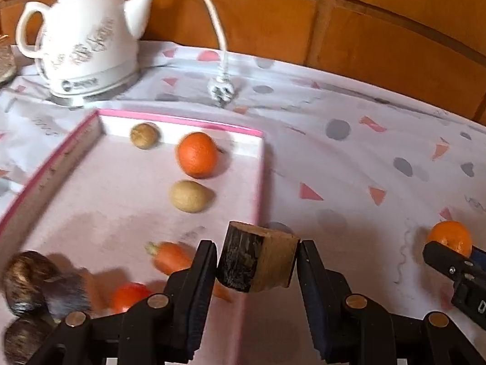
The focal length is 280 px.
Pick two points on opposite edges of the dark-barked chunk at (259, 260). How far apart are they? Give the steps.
Physical size ~ 3.0 cm
Edge pixels: (221, 253), (293, 268)
Size in pixels = sqrt((293 - 221)**2 + (268 - 253)**2) = 74 px
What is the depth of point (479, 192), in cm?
31.7
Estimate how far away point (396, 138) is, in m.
0.34
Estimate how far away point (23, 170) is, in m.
0.22
